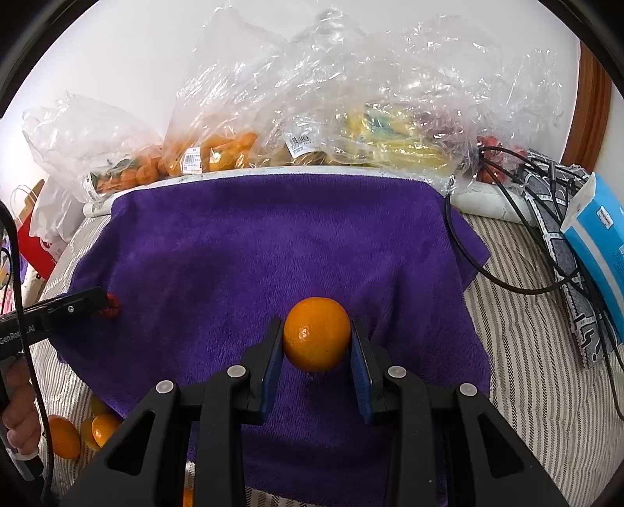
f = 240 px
gripper aperture needed for the orange at (317, 328)? About 1.2 inches.
What distance separates the purple towel at (200, 263) from the camera? About 7.3 inches.
depth from camera for the orange at (317, 328) About 3.9 inches.
